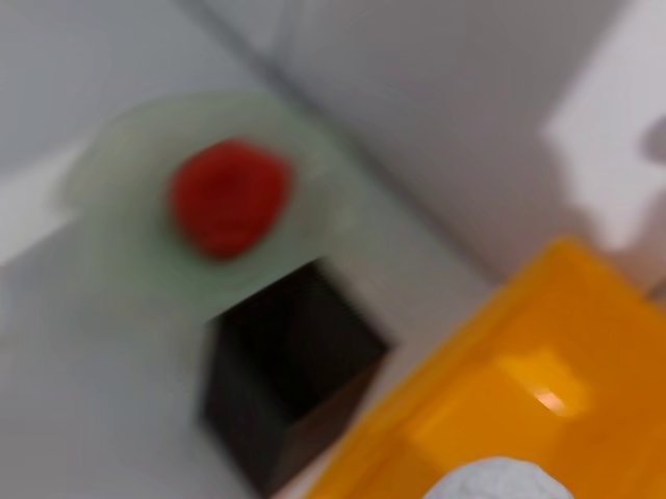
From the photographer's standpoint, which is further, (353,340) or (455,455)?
(455,455)

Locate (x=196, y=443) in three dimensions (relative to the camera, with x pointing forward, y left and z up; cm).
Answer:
(39.5, 9.0, -12.0)

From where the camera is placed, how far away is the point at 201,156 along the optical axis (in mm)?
457

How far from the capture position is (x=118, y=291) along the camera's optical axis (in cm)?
44.8

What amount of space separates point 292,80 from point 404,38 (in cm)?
15.1

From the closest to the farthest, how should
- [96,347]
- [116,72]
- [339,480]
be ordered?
1. [339,480]
2. [96,347]
3. [116,72]

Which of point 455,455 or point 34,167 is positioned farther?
point 34,167

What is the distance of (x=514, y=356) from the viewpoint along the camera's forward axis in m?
0.475

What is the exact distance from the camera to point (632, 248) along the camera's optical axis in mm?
441

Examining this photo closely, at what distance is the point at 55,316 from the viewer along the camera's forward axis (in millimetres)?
426

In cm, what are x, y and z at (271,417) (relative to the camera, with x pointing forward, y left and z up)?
(32.3, 3.5, -8.5)

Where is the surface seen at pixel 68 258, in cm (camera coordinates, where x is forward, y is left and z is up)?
(45.5, 19.5, -0.5)

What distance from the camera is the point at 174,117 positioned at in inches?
19.36

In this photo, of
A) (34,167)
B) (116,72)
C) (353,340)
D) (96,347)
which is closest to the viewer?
(353,340)

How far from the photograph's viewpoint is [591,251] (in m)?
0.465

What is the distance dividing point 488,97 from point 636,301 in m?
0.179

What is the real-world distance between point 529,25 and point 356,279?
0.219 m

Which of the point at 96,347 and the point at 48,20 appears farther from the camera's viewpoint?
the point at 48,20

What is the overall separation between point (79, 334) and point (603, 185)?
367mm

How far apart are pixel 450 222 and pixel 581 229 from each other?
11.8cm

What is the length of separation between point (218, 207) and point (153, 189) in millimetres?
59

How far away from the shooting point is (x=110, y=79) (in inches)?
22.72

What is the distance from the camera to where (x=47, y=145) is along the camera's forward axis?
515 millimetres
